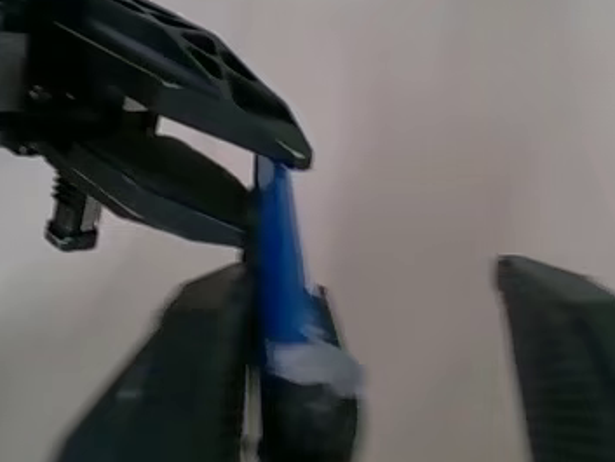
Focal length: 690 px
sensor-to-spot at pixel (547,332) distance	79 mm
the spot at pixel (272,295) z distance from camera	101 mm
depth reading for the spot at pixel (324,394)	87 mm
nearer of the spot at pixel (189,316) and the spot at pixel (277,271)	the spot at pixel (189,316)
